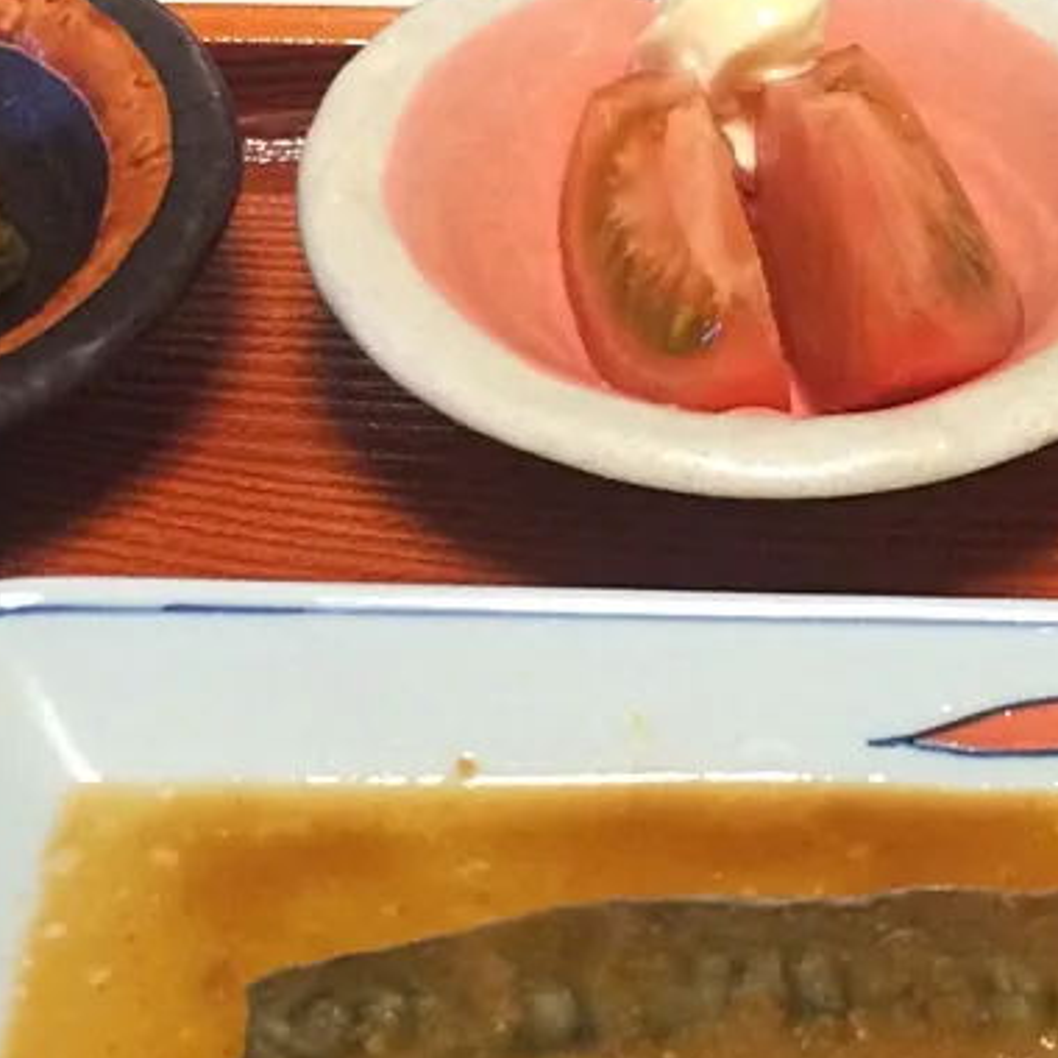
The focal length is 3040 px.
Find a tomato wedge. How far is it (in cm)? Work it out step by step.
Position in the image: (872, 243)
Endpoints: (808, 73), (928, 393)
Span in the image = √((928 - 808)² + (393 - 73)²) = 342 px
Physical span ≈ 4.5 cm
Depth = focal length · physical span / span in the image = 3040 · 4.5 / 342 = 40.0 cm
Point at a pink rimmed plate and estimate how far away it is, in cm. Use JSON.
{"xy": [978, 87], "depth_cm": 43.5}
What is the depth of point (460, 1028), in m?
0.334
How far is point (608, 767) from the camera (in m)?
0.377
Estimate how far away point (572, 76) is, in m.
0.435
